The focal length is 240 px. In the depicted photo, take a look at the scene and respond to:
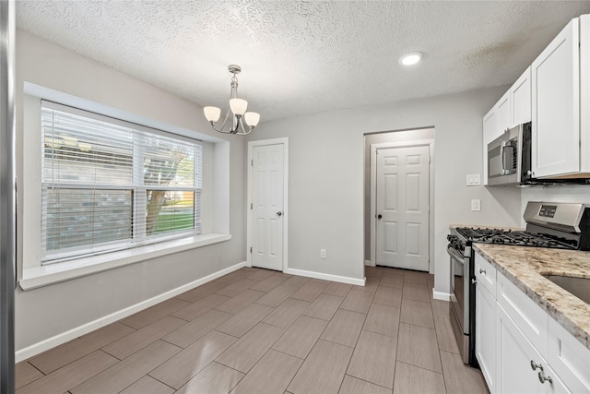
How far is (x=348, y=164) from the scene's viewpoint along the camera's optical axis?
3.37 m

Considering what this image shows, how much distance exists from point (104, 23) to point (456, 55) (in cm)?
274

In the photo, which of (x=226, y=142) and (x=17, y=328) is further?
(x=226, y=142)

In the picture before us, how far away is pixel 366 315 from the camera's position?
250 centimetres

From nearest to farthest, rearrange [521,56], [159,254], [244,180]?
[521,56] → [159,254] → [244,180]

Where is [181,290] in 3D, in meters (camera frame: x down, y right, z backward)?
(1.17, -1.43, -3.01)

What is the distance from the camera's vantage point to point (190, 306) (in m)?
2.67

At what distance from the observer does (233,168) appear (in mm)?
3873

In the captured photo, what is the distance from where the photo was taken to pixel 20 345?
1776mm

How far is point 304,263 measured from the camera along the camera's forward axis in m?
3.68

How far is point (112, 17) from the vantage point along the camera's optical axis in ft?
5.32

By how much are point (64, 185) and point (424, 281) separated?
440 cm

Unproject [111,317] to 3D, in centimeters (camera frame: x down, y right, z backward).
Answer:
(116, -176, -230)

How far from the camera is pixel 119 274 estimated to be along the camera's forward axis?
2398 mm

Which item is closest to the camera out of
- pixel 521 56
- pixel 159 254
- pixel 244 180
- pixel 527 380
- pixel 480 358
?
pixel 527 380

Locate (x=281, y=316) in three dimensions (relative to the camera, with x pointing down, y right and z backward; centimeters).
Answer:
(123, -14, -246)

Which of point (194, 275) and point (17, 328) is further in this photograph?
point (194, 275)

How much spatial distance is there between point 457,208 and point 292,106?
2.40m

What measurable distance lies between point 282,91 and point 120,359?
2.89m

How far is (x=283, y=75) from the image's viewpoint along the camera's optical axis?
2400mm

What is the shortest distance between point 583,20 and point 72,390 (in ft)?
11.8

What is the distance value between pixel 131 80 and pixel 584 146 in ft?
11.4

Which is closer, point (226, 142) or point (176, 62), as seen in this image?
point (176, 62)
